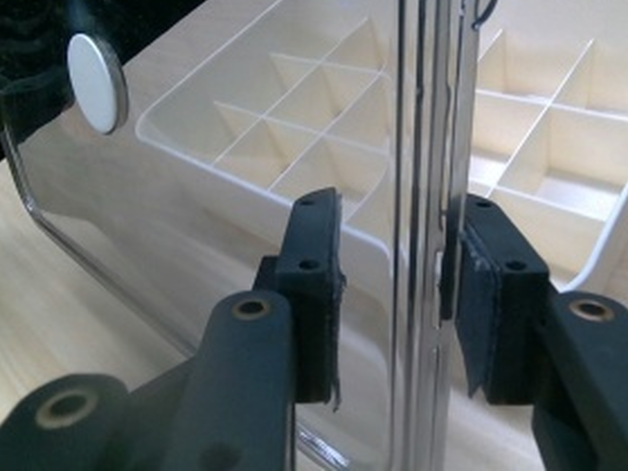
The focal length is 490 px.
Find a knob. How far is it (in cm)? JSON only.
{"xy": [97, 82], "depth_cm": 20.2}
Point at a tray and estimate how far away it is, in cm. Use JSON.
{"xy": [545, 134], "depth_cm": 26.8}
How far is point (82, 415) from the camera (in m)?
0.05
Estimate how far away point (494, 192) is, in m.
0.23
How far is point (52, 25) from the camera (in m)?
0.21
